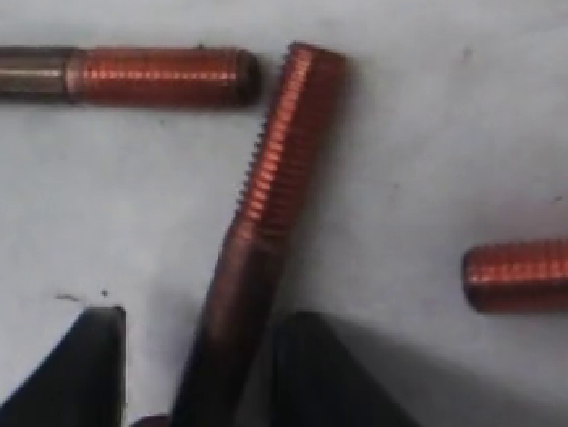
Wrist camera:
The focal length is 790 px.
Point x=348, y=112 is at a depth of 11.4 cm.
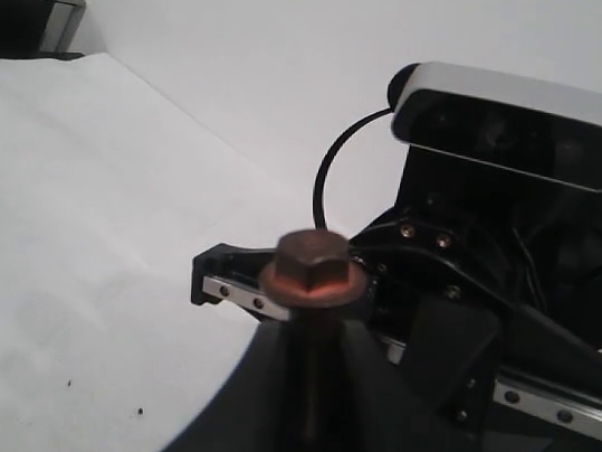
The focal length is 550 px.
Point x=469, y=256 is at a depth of 16.4 cm.
